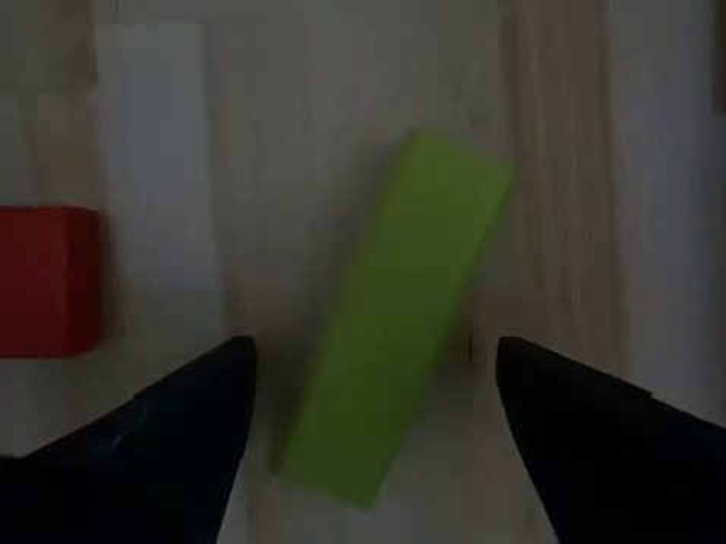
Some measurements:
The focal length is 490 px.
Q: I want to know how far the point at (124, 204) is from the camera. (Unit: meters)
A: About 0.104m.
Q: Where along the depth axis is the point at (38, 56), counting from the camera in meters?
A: Maybe 0.101m.
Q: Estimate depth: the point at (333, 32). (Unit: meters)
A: Depth: 0.108m.
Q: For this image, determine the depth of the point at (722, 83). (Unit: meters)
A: Depth: 0.118m.
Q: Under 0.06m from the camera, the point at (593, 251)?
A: no
